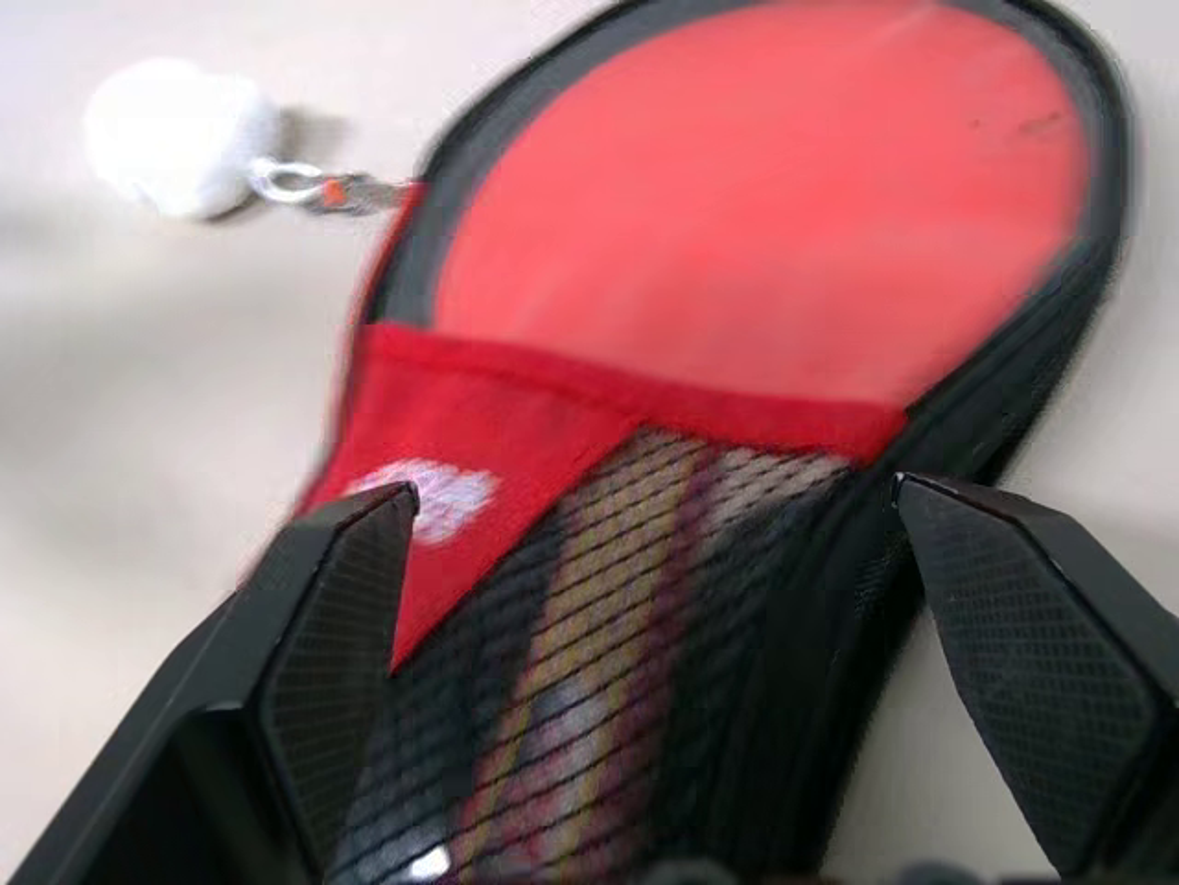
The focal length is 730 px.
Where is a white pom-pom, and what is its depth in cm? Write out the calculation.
Pixel: (177, 129)
Edge pixels: (158, 211), (198, 69)
Size in the image = √((198 − 158)² + (211 − 69)²) = 148 px
Real size ≈ 4.9 cm
Depth = focal length × real size ÷ size in the image = 730 × 4.9 ÷ 148 = 24.2 cm
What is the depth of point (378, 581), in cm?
8.5
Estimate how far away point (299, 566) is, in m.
0.070
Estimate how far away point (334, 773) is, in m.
0.070
